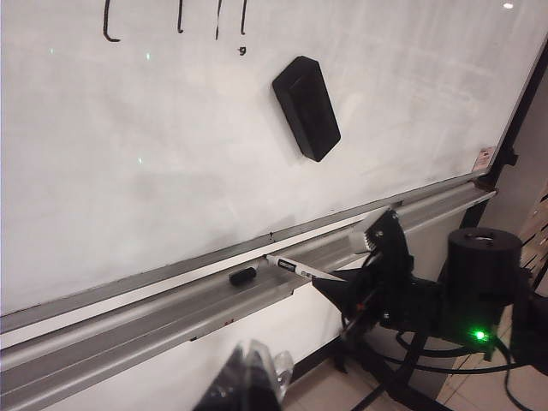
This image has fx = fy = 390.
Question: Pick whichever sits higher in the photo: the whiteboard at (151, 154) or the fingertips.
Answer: the whiteboard at (151, 154)

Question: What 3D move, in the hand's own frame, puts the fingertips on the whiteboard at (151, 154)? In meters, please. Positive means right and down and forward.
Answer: [-0.111, +0.050, +0.265]

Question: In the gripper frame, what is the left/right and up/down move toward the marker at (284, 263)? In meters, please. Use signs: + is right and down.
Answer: [+0.010, +0.238]

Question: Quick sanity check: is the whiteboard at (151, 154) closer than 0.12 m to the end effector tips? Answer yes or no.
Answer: no

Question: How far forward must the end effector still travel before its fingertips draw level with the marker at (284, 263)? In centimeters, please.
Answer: 35.2

